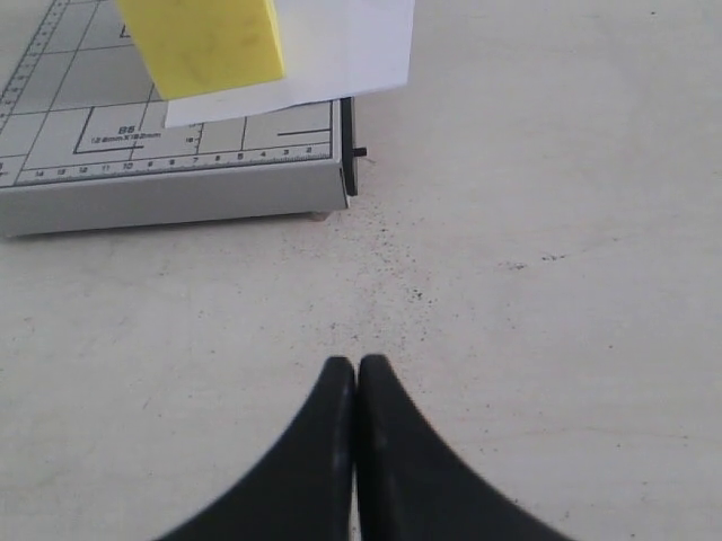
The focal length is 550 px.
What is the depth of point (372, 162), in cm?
28.3
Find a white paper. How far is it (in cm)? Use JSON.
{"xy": [346, 47], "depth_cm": 28.1}
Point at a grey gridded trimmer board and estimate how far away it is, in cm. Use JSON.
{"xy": [91, 160], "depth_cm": 24.9}
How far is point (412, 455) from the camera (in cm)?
7.9
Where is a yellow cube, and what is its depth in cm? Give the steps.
Location: (201, 45)
Edges: (140, 49), (280, 49)
Size in the image = 280 − 140 = 140 px
Actual size ≈ 6.1 cm
Distance from the camera = focal length × actual size ÷ size in the image = 550 × 6.1 ÷ 140 = 24.0 cm
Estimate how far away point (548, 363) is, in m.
0.21
